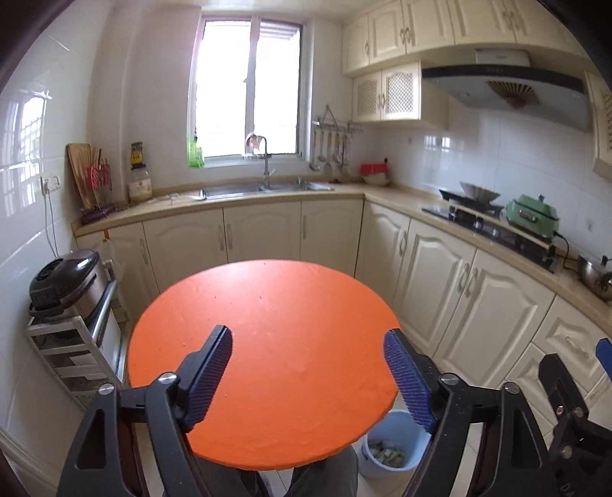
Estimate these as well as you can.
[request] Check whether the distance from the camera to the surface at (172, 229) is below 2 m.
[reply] yes
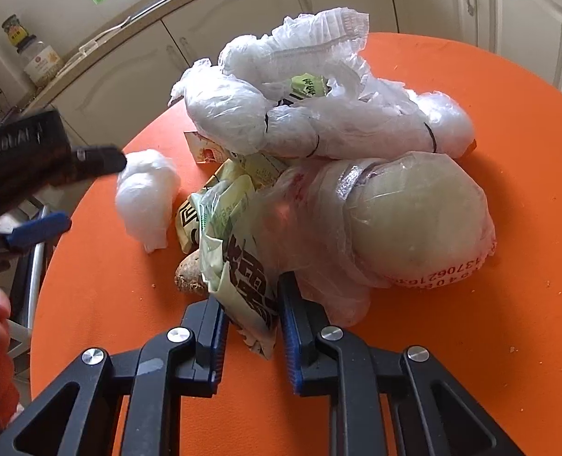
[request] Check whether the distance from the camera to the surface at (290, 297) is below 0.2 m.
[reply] yes
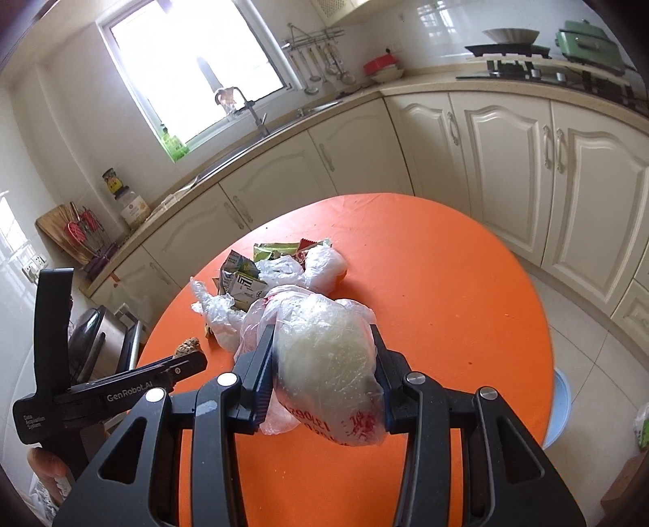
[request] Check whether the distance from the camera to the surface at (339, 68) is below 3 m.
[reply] yes
